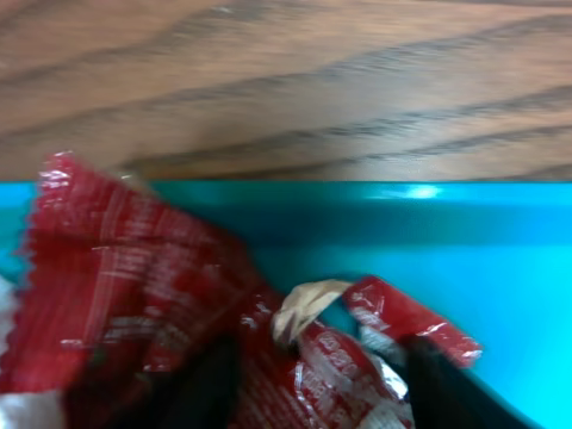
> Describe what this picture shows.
A crinkled, shiny red wrapper lies over a bright blue surface beside dark-grained wood, with blurry dark gripper tips at the bottom edge.
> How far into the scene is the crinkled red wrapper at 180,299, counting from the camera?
approx. 8.7cm
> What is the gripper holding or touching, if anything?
It seems to be touching a red wrapper
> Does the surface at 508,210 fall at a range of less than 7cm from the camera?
no
